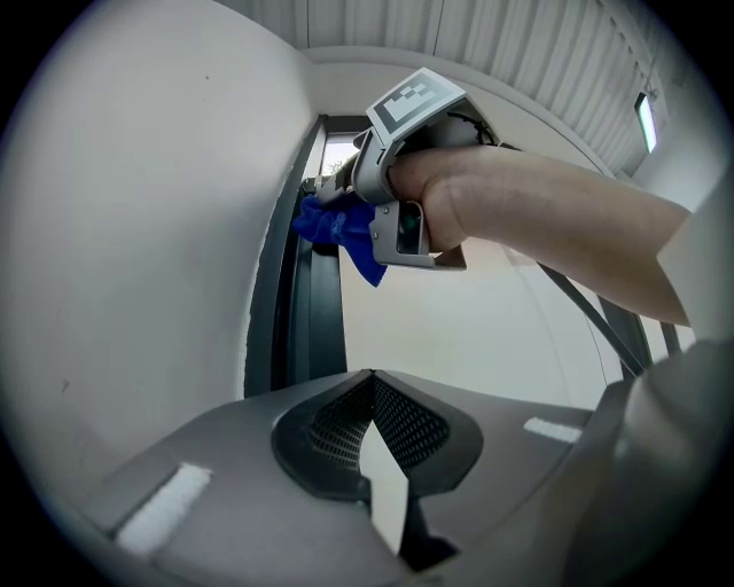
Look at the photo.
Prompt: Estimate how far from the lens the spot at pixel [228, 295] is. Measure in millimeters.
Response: 132

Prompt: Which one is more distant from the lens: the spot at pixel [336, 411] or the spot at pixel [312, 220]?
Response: spot at pixel [312, 220]

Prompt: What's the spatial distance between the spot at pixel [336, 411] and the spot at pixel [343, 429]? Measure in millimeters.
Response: 16

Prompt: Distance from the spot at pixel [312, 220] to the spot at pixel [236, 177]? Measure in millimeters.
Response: 98

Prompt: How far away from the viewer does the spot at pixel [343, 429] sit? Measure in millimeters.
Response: 75

